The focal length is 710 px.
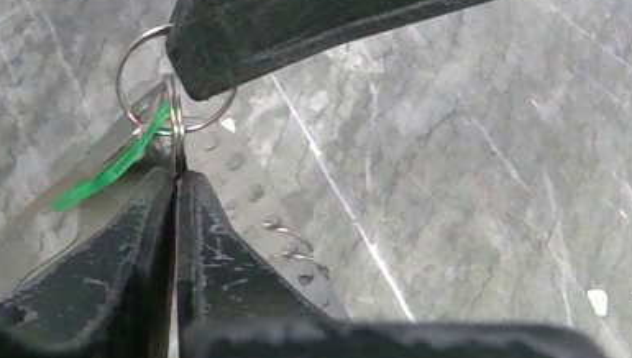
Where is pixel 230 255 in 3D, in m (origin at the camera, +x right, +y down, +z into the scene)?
(-0.012, 0.010, 0.097)

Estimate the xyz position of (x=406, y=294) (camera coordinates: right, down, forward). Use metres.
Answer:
(0.031, 0.041, 0.268)

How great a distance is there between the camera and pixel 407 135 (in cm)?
29.2

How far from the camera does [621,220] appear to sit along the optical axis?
1.046 feet

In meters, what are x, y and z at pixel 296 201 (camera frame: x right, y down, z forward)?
(-0.008, 0.008, 0.263)

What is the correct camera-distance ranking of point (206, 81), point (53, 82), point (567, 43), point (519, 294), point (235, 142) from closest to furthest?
point (206, 81), point (53, 82), point (235, 142), point (519, 294), point (567, 43)

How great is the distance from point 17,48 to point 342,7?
16.3 centimetres

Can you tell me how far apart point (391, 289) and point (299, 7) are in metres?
0.165

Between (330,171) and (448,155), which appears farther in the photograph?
(448,155)

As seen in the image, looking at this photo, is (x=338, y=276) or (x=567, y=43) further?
(x=567, y=43)

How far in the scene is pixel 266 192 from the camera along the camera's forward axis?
0.848ft

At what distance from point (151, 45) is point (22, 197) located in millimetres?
76

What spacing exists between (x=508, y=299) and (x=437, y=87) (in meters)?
0.088

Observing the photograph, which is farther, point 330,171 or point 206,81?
point 330,171

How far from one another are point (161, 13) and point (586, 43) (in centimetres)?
20.3

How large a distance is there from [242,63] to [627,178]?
0.254 metres

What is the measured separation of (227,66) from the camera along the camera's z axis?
12.1 centimetres

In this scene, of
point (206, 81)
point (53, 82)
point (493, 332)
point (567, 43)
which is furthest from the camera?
point (567, 43)

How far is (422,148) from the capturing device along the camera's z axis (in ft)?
0.958

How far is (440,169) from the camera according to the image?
0.960 feet

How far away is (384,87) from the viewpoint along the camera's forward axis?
29.6cm

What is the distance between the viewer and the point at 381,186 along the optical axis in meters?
0.279

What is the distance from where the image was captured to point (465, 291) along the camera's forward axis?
27.9 centimetres
